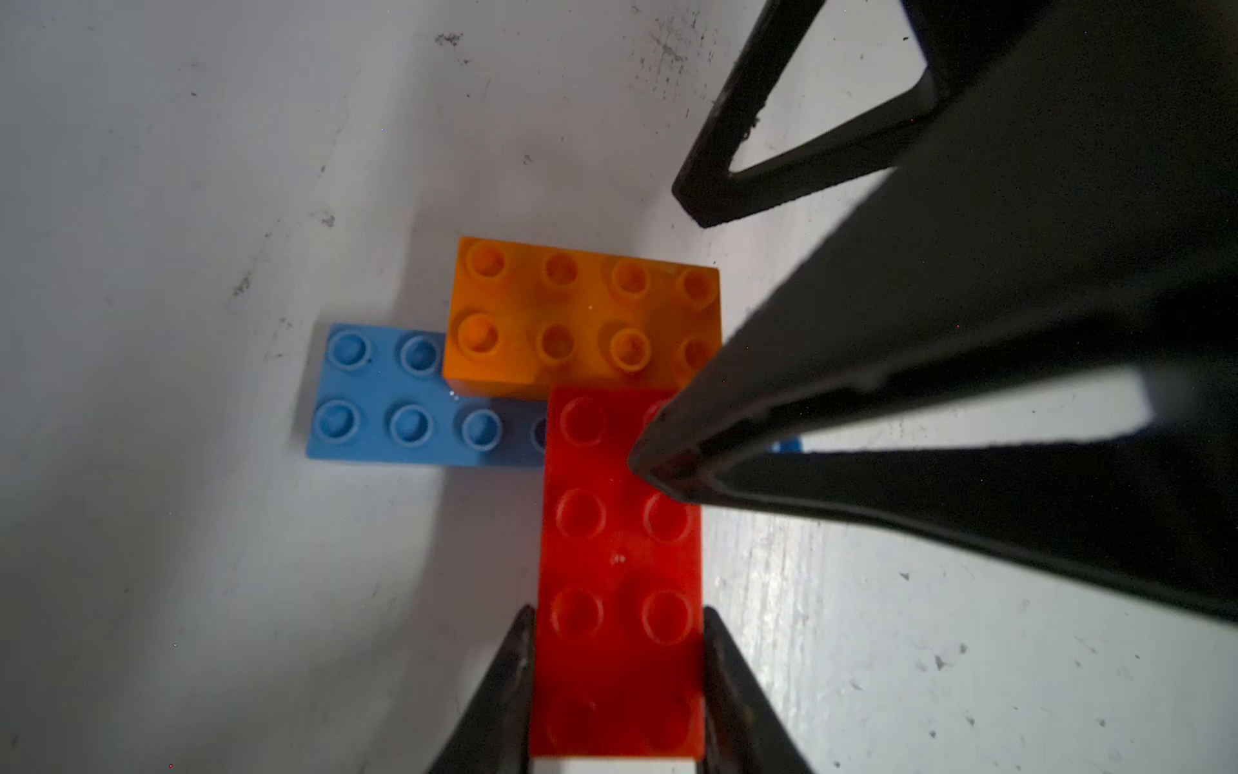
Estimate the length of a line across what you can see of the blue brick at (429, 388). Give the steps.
Real size ≈ 3.0 cm
Edge pixels: (424, 463), (434, 332)
Size in pixels = √((434 - 424)² + (463 - 332)²) = 131 px
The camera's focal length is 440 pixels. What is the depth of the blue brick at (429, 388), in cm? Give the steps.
Depth = focal length × real size / size in pixels = 440 × 3.0 / 131 = 10.1 cm
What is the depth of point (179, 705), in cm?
10.1
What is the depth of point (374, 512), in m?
0.117
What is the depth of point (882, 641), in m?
0.135
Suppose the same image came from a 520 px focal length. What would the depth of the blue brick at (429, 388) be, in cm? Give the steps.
Depth = focal length × real size / size in pixels = 520 × 3.0 / 131 = 11.9 cm
